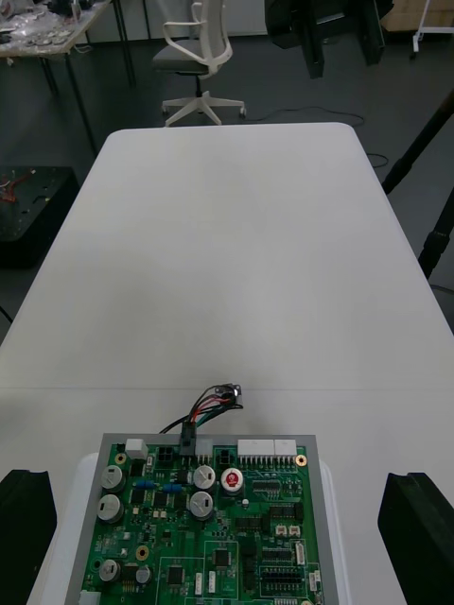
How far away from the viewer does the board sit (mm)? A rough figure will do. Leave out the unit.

278

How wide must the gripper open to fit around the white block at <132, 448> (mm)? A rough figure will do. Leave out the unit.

19

